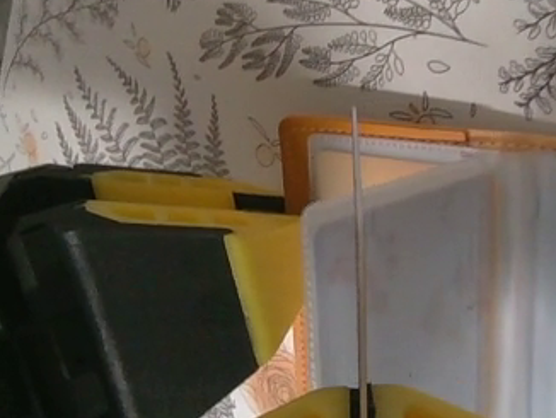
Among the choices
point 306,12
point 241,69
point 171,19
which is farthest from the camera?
point 171,19

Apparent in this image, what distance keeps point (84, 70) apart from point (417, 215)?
209mm

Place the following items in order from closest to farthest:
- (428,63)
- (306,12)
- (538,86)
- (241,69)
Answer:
(538,86), (428,63), (306,12), (241,69)

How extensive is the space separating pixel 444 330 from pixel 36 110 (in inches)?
10.30

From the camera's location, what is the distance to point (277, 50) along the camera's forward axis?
0.21m

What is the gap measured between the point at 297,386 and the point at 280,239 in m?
0.09

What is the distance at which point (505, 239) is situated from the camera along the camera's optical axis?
15.5 centimetres

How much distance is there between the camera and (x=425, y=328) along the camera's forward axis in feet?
0.45

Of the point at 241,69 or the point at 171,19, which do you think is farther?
the point at 171,19

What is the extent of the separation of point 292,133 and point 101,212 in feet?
0.22

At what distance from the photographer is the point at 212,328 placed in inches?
6.37

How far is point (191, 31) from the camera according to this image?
235 millimetres

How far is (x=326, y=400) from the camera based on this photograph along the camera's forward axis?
8.6cm

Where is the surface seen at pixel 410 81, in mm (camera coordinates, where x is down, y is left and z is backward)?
(-34, -35, -173)

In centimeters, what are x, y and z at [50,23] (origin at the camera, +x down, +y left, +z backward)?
(-8.4, 10.2, -30.7)

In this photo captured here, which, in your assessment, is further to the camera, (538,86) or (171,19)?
(171,19)

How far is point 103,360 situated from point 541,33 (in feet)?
0.41

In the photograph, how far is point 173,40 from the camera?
244 millimetres

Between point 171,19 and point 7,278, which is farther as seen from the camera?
point 171,19

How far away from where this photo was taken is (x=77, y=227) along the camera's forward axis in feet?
0.49

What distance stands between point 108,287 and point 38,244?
0.02 m

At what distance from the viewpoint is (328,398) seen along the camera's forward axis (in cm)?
8.7

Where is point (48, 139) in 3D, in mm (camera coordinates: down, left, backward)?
(-35, 111, -338)
